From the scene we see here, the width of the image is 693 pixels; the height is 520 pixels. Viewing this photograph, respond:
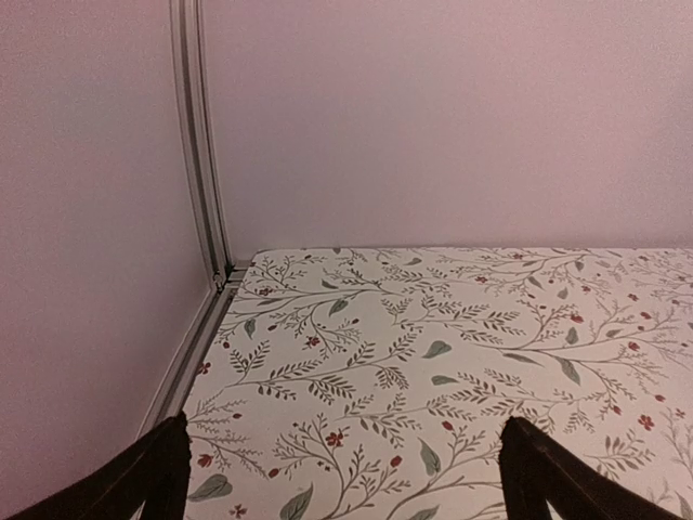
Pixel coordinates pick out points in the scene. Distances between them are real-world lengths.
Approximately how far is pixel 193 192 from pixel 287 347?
9.76 inches

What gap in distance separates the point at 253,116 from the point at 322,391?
1.101 feet

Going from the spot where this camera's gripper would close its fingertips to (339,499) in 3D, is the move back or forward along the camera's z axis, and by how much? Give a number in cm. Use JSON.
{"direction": "forward", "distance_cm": 10.9}

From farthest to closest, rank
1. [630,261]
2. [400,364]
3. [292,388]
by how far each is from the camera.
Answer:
[630,261], [400,364], [292,388]

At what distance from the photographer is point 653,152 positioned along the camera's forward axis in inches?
16.92

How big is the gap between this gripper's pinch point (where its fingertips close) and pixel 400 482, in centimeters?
16.0

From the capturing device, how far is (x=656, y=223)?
1.592 feet

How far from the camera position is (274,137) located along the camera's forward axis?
1.471 ft

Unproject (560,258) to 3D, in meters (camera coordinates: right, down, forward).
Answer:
(0.310, 0.004, 0.468)

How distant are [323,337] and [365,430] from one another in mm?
117

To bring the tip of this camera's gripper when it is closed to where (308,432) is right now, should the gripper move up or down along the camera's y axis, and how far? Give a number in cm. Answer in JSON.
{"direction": "down", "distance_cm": 8.0}

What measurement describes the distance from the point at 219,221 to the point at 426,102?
1.038 ft

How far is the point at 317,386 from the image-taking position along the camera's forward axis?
0.30m

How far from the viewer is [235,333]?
1.176 feet

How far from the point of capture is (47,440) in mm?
170

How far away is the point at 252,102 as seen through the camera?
426 millimetres

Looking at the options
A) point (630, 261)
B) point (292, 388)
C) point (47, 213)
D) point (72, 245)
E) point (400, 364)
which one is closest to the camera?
point (47, 213)

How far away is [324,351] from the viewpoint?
0.33 m

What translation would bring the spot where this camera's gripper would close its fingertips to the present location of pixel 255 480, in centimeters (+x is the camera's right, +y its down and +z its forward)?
(-6.1, 10.1, 12.2)

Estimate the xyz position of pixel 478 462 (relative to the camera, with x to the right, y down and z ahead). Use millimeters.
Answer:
(94, 145, 221)

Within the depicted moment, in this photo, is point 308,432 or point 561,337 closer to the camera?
point 308,432

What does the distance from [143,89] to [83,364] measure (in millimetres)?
269

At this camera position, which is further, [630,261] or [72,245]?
[630,261]

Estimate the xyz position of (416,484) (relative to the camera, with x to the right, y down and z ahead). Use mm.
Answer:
(48, 152, 210)

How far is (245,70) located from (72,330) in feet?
1.15

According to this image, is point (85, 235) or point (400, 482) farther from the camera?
point (85, 235)

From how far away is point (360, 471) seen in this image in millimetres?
222
